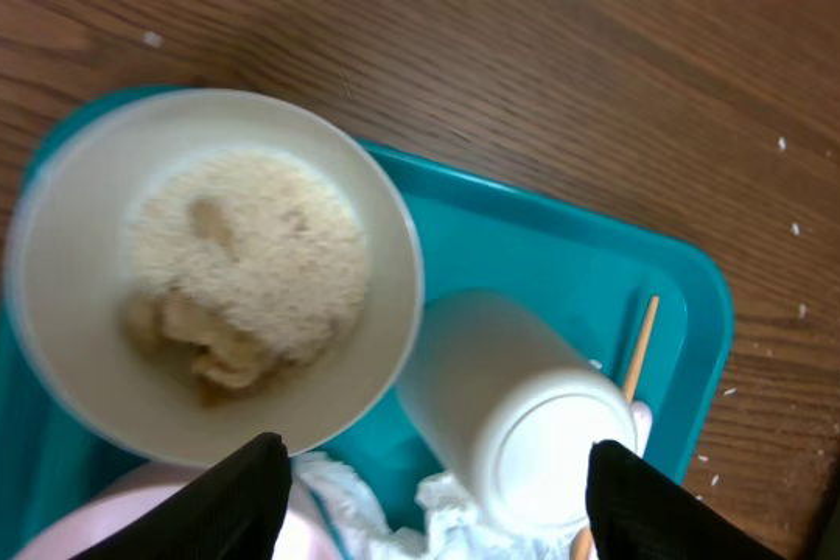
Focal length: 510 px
Prompt: Would the gripper have to move left or right to meet the white bowl at (39, 234)?
Response: left

Prompt: From the hand camera, give the white bowl at (39, 234)'s vertical offset from the gripper centerline.
Response: 2.2 centimeters up

Prompt: fingertips to the white bowl at (39, 234), forward component along the tool axis only?
Response: 6.3 centimeters

Prompt: gripper pushed 2 centimeters where it points... still short of the white cup at (525, 420)? Answer yes or no.
Response: yes

